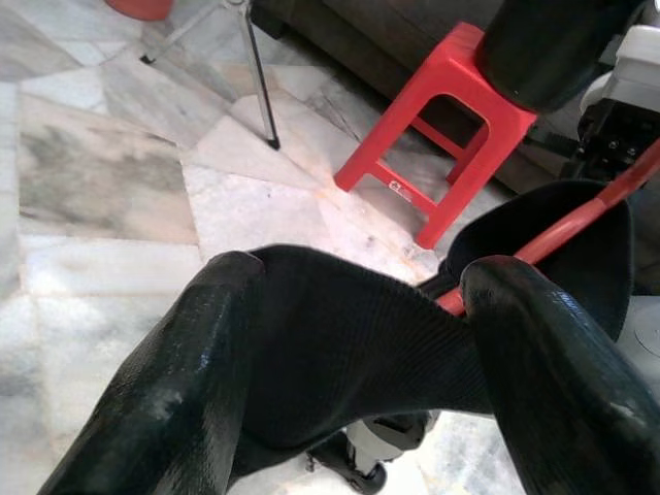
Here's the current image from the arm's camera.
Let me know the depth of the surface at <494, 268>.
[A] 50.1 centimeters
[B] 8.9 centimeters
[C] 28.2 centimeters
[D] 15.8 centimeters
B
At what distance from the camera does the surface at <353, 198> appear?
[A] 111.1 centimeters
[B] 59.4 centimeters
A
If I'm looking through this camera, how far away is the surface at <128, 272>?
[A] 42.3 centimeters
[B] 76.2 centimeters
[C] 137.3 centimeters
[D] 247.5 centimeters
B
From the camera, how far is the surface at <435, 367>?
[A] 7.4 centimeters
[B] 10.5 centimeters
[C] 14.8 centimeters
B
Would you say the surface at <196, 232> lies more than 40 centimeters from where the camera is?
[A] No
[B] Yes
B
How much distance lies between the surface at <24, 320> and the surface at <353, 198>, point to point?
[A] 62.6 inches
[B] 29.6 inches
B
